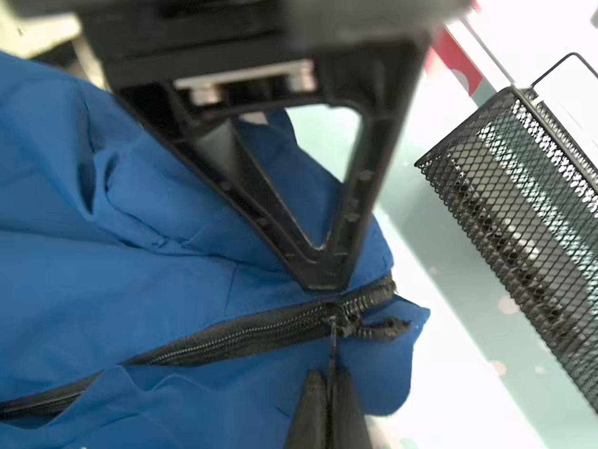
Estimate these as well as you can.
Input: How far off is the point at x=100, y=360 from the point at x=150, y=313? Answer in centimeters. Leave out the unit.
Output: 3.3
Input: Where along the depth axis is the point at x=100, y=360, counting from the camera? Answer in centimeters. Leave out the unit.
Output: 15.6
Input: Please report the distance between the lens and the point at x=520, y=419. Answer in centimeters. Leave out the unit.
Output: 41.5
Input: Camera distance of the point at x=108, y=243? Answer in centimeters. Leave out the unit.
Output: 15.3
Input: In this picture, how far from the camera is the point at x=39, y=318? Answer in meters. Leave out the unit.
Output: 0.156
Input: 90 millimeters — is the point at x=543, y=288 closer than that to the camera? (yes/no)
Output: No
